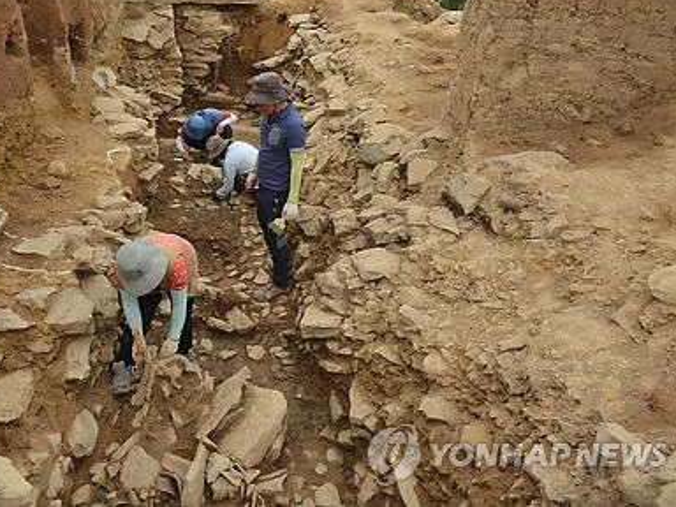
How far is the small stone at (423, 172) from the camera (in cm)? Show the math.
Opposite edges: (406, 165), (438, 165)
True span ≈ 25.2 cm
Span in the image = 438 − 406 = 32 px
Focal length ≈ 610 px
Depth = focal length × true span ÷ span in the image = 610 × 25.2 ÷ 32 = 480.4 cm
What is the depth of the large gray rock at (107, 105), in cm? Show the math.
Opposite edges: (92, 105), (124, 105)
True span ≈ 33.1 cm
Span in the image = 124 − 92 = 32 px
Depth = focal length × true span ÷ span in the image = 610 × 33.1 ÷ 32 = 631.0 cm
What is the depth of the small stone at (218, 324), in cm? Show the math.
Opposite edges: (205, 321), (233, 329)
True span ≈ 23.8 cm
Span in the image = √((233 − 205)² + (329 − 321)²) = 29 px
Depth = focal length × true span ÷ span in the image = 610 × 23.8 ÷ 29 = 500.6 cm
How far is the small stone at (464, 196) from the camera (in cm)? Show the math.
Opposite edges: (479, 175), (454, 209)
True span ≈ 29.8 cm
Span in the image = √((479 − 454)² + (209 − 175)²) = 42 px
Depth = focal length × true span ÷ span in the image = 610 × 29.8 ÷ 42 = 432.8 cm
